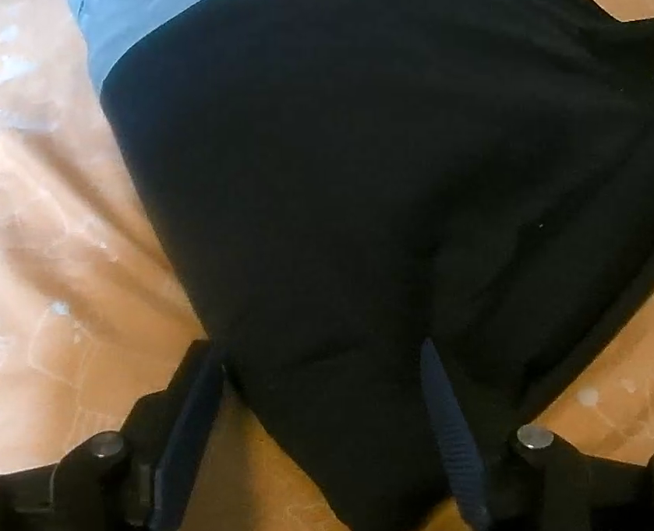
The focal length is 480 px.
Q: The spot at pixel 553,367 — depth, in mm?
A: Roughly 101 mm from the viewpoint.
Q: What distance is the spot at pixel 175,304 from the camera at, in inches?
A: 5.2 in from the camera.
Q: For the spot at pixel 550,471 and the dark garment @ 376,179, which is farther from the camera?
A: The dark garment @ 376,179, I'd say.
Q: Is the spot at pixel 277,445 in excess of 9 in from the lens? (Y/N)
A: N
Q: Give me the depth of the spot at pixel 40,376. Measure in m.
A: Around 0.113 m.
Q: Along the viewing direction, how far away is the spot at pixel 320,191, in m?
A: Roughly 0.139 m.
